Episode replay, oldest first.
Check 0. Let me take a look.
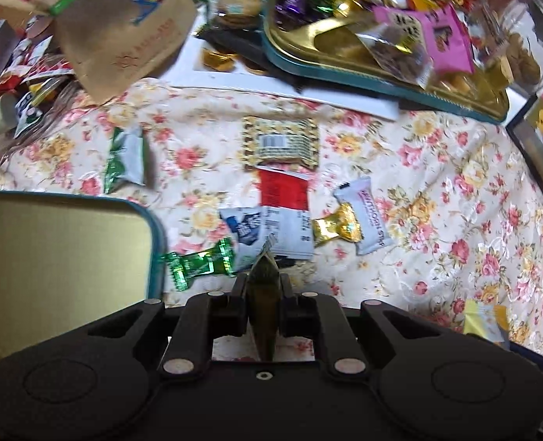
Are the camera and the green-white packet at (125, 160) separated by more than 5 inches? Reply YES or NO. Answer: YES
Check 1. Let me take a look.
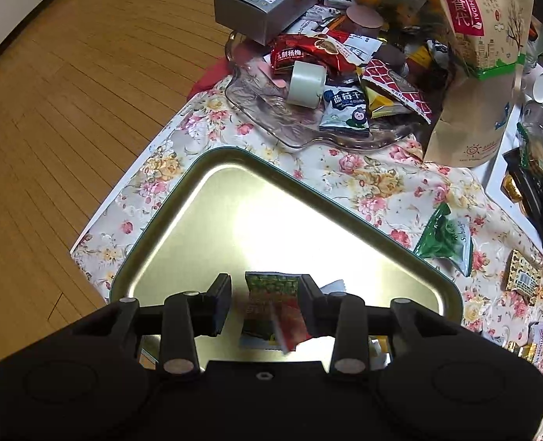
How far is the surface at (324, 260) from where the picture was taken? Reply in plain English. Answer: Depth: 10.4 inches.
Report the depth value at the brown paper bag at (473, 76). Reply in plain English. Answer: Roughly 7.2 inches from the viewpoint.
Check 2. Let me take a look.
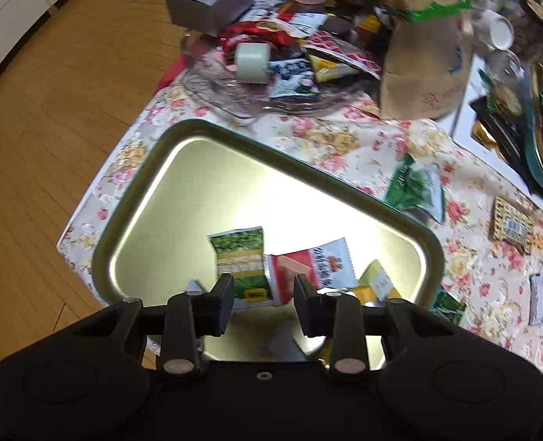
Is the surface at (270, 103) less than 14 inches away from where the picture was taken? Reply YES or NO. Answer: YES
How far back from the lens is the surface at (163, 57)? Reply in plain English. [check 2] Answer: Maybe 28.8 inches.
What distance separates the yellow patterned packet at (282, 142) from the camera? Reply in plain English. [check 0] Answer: It's about 9.2 inches away.
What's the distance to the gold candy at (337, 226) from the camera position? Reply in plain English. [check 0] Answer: It's 9.2 inches away.
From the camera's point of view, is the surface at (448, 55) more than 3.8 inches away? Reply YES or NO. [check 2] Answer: YES
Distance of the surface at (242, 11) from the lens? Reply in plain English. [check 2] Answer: Depth: 12.6 inches.
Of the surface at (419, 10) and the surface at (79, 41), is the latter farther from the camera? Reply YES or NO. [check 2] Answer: YES
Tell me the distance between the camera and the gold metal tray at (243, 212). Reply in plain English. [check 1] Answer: Roughly 10.7 inches from the viewpoint.
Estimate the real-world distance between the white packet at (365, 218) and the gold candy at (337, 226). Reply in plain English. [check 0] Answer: Around 1.0 inches, point to point.
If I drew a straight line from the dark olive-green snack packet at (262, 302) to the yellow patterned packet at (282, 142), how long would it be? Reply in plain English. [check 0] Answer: Straight line: 5.8 inches.
